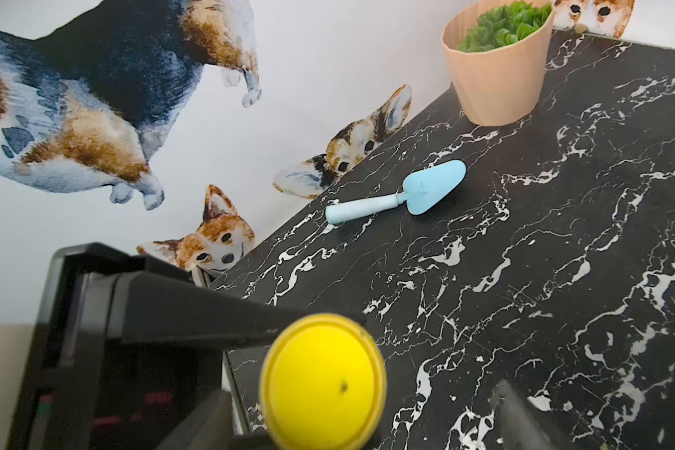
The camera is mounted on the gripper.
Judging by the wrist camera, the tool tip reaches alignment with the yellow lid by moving up.
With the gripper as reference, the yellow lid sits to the left.
